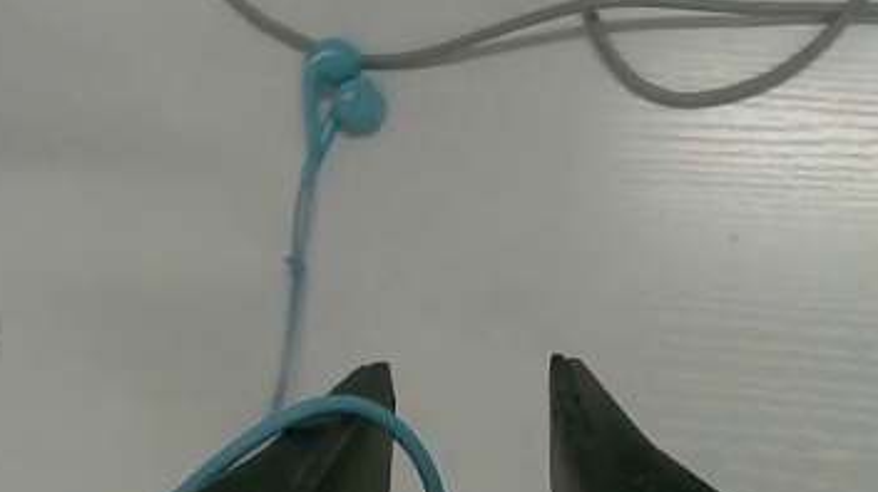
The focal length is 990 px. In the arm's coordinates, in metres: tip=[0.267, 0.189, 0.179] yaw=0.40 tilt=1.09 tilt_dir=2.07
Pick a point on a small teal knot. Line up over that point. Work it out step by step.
Small teal knot: at (339, 103)
Spot straight below the gripper: (584, 422)
Gap right in the image ≈ -0.076 m
Gap up in the image ≈ 0.105 m
Image right, in the arm's axes = (cos(yaw), sin(yaw)) = (cos(0.40), sin(0.40)) = (0.921, 0.389)
Image up, in the arm's axes = (-sin(yaw), cos(yaw)) = (-0.389, 0.921)
Move = gap right · image right + gap up · image up = -0.076 · (0.921, 0.389) + 0.105 · (-0.389, 0.921) = (-0.111, 0.067) m
Target = tip + move = (0.267, 0.189) + (-0.111, 0.067) = (0.156, 0.256) m
Length of the move = √((-0.111)² + 0.067²) = 0.130 m
Lined up to begin with (within 0.02 m)? 0.130 ≥ 0.02, so no
